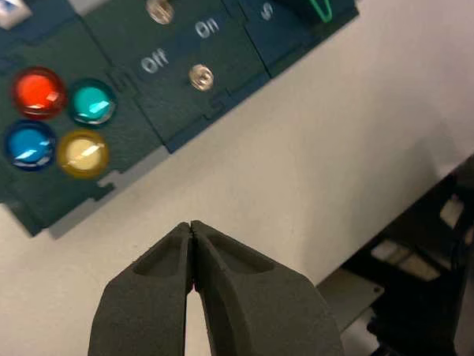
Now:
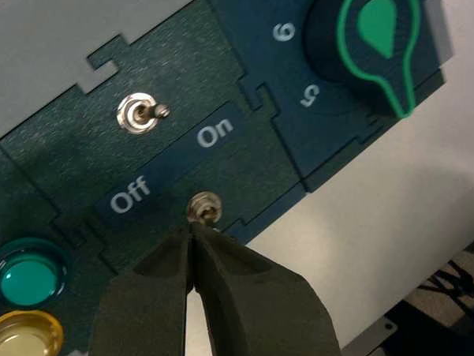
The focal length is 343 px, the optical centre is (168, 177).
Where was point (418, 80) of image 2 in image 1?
[337, 7]
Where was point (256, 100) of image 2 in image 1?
[232, 9]
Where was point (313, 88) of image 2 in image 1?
[267, 5]
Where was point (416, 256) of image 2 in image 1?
[383, 195]
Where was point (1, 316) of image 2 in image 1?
[72, 133]
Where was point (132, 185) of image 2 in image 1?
[154, 53]
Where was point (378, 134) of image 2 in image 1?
[316, 43]
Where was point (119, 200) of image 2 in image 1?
[148, 63]
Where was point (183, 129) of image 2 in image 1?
[186, 21]
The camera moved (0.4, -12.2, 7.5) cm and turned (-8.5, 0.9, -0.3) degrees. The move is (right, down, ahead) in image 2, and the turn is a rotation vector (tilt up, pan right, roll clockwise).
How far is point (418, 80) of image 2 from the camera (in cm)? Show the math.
Match in image 1: (337, 7)
Lens distortion: small
With the camera's turn undone = (337, 7) rotated by (8.5, -0.9, 0.3) degrees = (346, -59)
Shift in y = -59 - 80 = -139 px
Pixels from centre = -59 - 177 = -236 px
Depth = (focal length * move down - pixels from centre * move ahead) / shift = (343 * (-12.2) - (-236) * 7.5) / (-139) = (-4184.6 - (-1770)) / (-139) = -2414.6 / (-139) = 17.4 cm
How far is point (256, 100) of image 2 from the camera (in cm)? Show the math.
Match in image 1: (232, 9)
Lens distortion: small
With the camera's turn undone = (232, 9) rotated by (8.5, -0.9, 0.3) degrees = (233, -59)
Shift in y = -59 - 100 = -159 px
Pixels from centre = -59 - 177 = -236 px
Depth = (focal length * move down - pixels from centre * move ahead) / shift = (343 * (-12.2) - (-236) * 7.5) / (-159) = (-4184.6 - (-1770)) / (-159) = -2414.6 / (-159) = 15.2 cm
